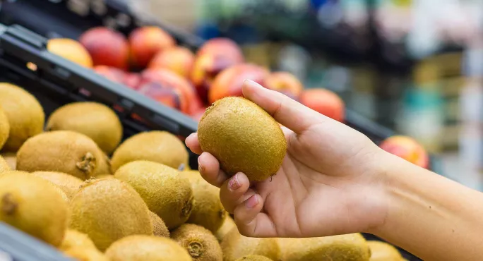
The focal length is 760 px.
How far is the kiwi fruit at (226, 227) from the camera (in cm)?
55.2
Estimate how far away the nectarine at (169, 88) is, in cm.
77.9
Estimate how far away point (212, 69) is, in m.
0.843
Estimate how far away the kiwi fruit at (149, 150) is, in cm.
56.8
